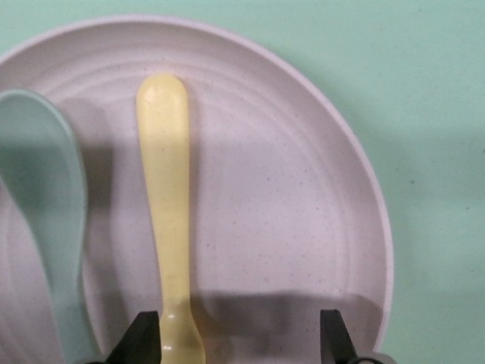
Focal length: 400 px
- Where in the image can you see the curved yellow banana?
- I can't see the curved yellow banana here.
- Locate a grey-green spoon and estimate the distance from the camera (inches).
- (38, 192), 6.4 inches
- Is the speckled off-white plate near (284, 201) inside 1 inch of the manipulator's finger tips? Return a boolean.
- False
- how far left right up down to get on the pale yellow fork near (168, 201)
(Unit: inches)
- The offset is 1.2 inches left and 2.0 inches up.
